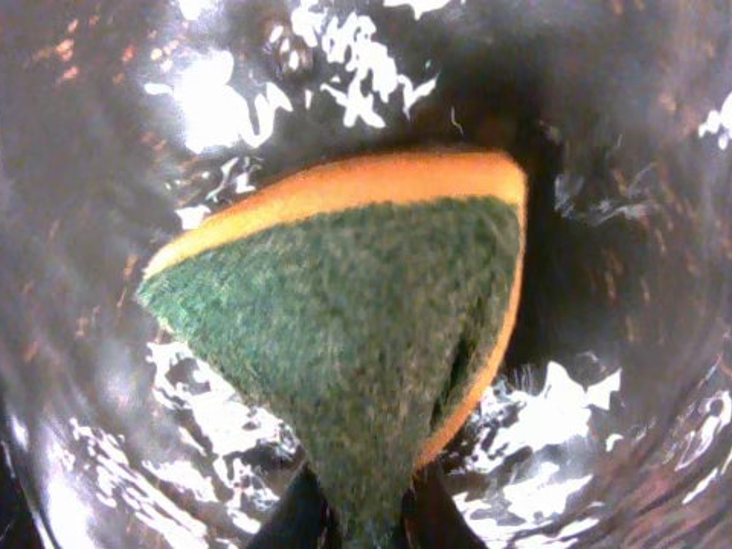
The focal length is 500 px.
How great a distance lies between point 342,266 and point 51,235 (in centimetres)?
6.6

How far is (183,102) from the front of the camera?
89 mm

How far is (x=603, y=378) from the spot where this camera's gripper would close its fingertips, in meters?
0.05

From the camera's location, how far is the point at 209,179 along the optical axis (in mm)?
93

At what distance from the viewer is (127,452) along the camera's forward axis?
0.12 m

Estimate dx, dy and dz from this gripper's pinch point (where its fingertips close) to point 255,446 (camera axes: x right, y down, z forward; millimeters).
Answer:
(-24, 4, 15)

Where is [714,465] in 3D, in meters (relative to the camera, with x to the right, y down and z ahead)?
(0.072, 0.039, 0.101)

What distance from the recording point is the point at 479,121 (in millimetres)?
82

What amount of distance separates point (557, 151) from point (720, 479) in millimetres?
78

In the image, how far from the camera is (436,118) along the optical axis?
0.08 meters

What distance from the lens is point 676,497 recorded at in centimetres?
10.4

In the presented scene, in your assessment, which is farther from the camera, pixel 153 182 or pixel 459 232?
pixel 153 182

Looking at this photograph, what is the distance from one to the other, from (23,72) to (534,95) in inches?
3.60

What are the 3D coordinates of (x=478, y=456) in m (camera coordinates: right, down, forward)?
(0.024, 0.039, 0.106)

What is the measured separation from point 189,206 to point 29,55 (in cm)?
3.9

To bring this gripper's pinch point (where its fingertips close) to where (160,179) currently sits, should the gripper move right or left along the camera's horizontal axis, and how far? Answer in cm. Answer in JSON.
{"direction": "left", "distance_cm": 3.9}

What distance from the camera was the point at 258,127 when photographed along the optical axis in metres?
0.09

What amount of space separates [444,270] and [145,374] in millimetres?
73

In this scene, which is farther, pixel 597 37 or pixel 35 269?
pixel 35 269

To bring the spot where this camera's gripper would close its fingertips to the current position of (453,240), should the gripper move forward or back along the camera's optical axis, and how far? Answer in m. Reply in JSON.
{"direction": "back", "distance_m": 0.022}

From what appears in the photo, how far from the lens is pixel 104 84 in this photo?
0.09 meters

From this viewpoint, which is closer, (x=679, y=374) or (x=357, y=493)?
(x=357, y=493)

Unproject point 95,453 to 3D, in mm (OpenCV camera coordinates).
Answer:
(-64, 43, 117)

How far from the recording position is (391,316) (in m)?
0.07

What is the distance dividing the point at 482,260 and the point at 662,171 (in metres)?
0.04
